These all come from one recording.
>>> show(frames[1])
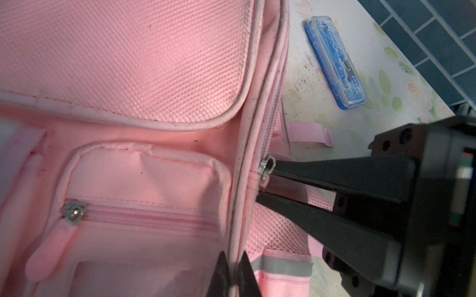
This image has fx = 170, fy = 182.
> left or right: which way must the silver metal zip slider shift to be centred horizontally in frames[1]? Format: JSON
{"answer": "right"}
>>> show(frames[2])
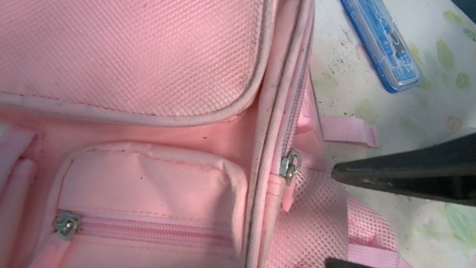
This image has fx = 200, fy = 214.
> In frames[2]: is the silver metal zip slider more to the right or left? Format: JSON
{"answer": "left"}
